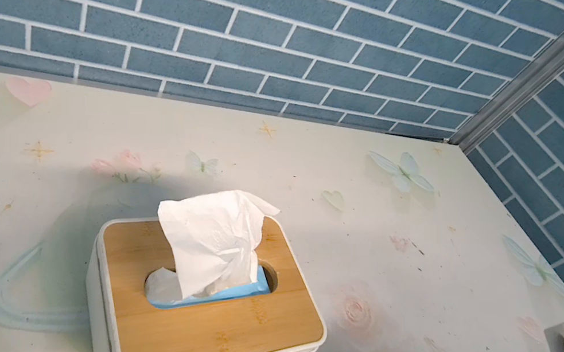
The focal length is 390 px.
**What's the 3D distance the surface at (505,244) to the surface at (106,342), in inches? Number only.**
26.2

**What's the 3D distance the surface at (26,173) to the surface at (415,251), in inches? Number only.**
19.9

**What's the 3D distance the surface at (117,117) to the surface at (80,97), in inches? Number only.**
2.1

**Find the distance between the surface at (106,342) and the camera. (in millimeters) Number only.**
247

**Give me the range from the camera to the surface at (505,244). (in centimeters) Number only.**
72.4

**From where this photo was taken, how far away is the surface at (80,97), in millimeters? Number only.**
438

